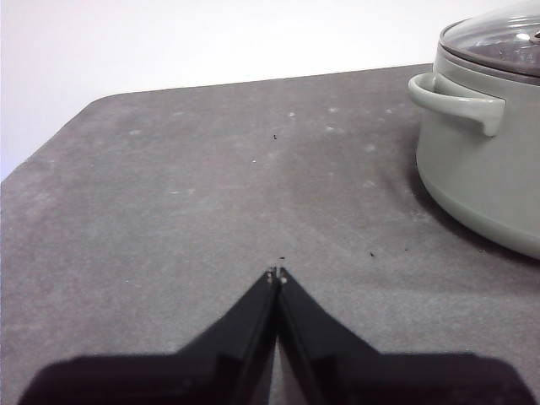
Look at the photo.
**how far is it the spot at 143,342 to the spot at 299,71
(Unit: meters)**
0.622 meters.

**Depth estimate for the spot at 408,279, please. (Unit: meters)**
0.283 meters.

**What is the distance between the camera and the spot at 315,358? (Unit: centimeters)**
7.3 centimeters.

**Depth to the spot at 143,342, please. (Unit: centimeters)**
25.8 centimeters.

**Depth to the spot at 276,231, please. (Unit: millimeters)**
345 millimeters.

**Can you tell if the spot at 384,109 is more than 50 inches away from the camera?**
No.

